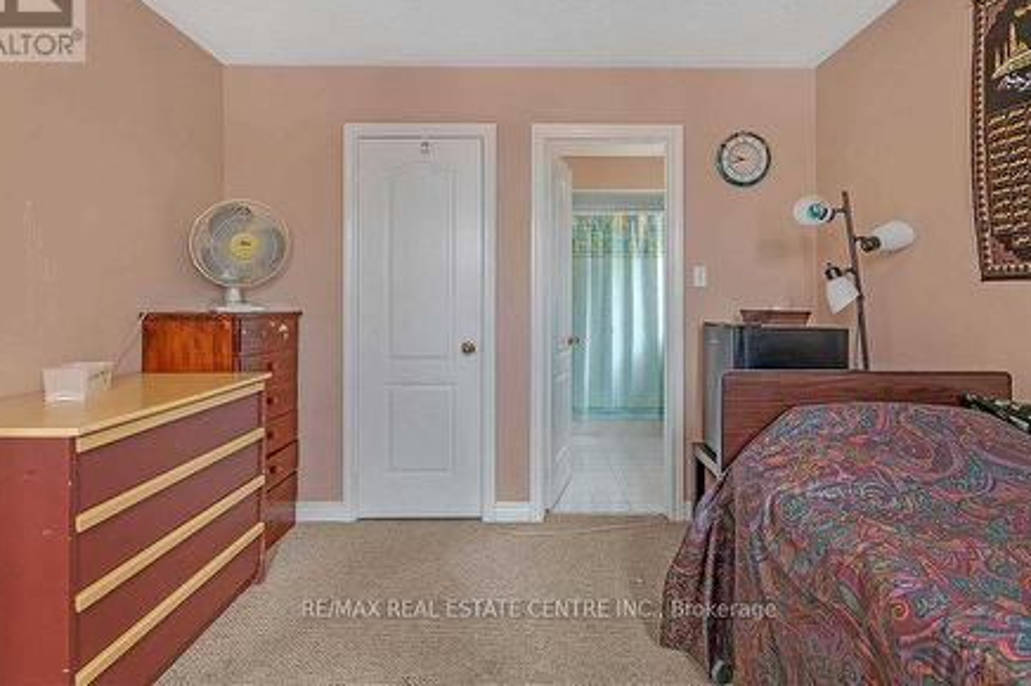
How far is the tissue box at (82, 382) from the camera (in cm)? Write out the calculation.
Edge pixels: (42, 383), (112, 379)
True size ≈ 21.1 cm
Size in pixels = √((112 - 42)² + (383 - 379)²) = 70 px
Focal length ≈ 630 px
Distance from the camera = focal length × true size / size in pixels = 630 × 21.1 / 70 = 189.9 cm
